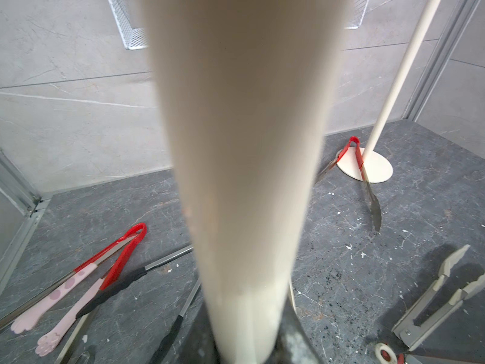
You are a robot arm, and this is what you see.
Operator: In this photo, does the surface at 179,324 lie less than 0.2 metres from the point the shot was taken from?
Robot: no
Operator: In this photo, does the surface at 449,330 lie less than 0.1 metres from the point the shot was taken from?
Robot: no
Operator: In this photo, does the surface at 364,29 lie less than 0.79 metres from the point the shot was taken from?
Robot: yes
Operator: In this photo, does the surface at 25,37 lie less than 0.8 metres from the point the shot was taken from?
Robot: yes
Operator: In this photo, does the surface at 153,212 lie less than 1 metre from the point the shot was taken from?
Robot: yes
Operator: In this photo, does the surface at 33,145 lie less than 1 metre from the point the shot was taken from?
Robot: yes
